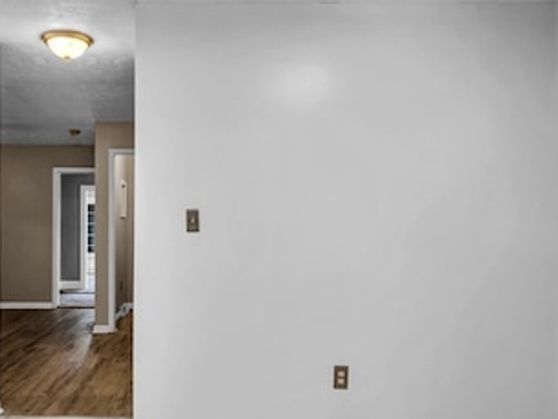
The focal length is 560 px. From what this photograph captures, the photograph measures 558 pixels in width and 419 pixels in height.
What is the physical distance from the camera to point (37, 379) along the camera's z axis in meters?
4.20

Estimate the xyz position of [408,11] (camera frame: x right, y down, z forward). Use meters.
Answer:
(0.66, -0.99, 2.91)

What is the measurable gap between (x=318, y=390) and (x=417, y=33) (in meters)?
1.89

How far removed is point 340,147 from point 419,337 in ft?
3.46

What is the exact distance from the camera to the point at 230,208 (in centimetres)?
287

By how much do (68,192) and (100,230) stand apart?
441cm

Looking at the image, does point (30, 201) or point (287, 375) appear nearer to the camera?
point (287, 375)

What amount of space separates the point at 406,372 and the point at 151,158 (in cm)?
170

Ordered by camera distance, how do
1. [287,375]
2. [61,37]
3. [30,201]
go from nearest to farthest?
[287,375] < [61,37] < [30,201]

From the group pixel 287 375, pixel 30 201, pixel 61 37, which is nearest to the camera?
pixel 287 375

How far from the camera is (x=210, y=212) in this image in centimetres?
286

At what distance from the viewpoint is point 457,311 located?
2.82m

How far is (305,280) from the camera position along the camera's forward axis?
9.36ft

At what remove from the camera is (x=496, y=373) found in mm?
2799

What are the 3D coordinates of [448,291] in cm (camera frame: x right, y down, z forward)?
(88, 43, 283)

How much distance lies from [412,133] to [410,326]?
0.99 m

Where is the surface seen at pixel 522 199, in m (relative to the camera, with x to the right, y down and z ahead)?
(1.26, -0.05, 2.84)

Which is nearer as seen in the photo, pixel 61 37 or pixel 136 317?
pixel 136 317

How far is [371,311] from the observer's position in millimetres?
2835

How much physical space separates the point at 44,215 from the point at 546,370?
6877 millimetres

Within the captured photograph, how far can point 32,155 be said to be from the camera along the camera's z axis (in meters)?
7.93

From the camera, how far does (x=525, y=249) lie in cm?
283

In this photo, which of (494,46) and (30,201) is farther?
(30,201)
